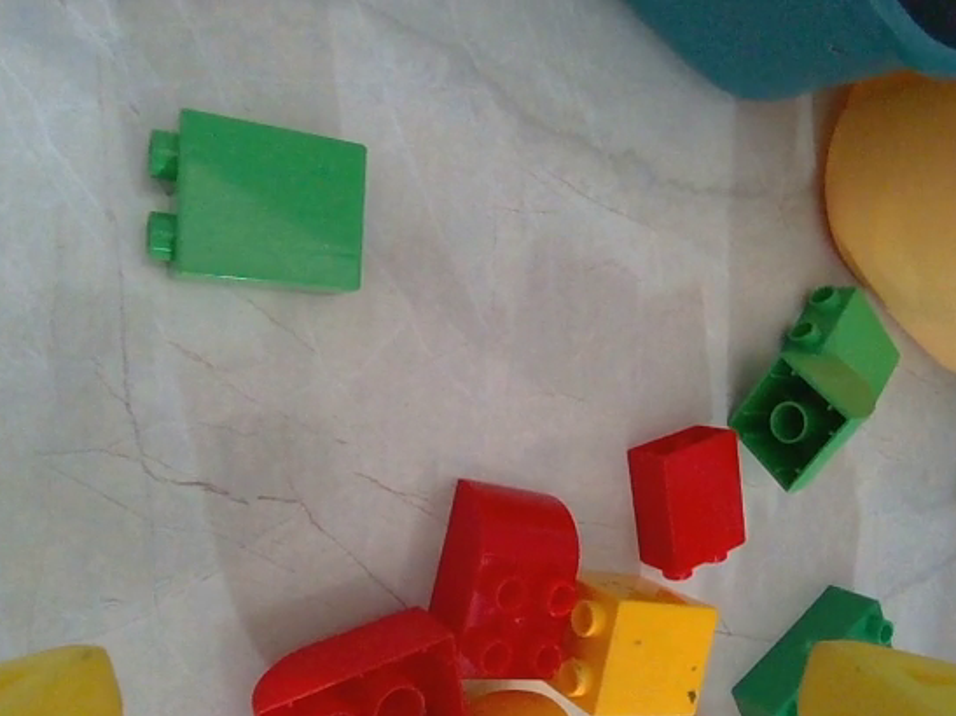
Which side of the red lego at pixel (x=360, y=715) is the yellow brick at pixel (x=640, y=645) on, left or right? right
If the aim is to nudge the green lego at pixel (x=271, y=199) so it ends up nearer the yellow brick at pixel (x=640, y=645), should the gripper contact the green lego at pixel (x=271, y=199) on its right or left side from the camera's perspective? left
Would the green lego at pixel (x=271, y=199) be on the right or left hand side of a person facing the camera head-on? right
